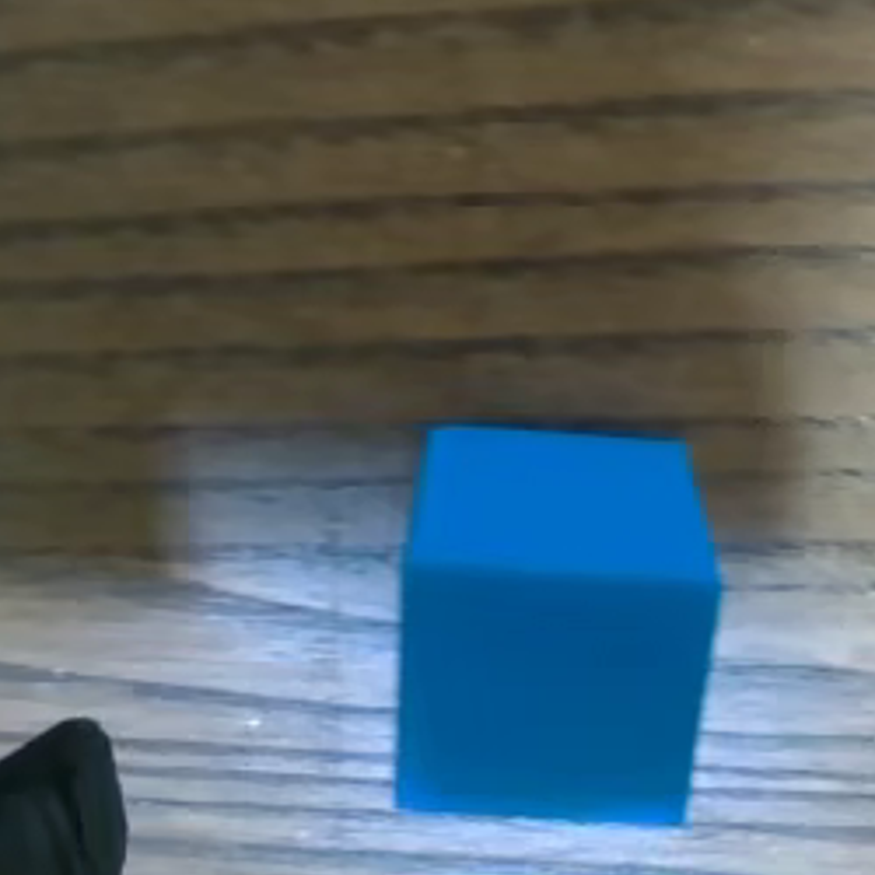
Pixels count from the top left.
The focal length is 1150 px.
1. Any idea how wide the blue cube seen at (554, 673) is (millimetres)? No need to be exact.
That'd be about 25 mm.
